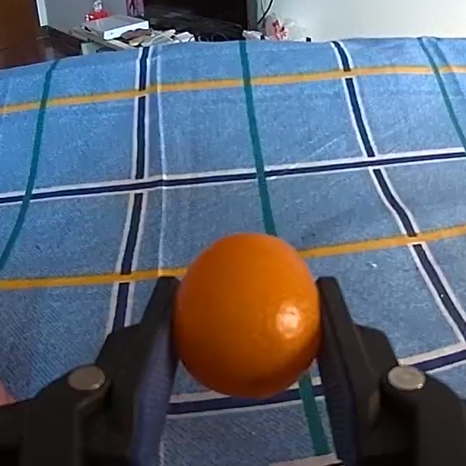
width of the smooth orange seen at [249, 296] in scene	3.2 centimetres
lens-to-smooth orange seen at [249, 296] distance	9.6 centimetres
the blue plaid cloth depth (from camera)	29.6 centimetres
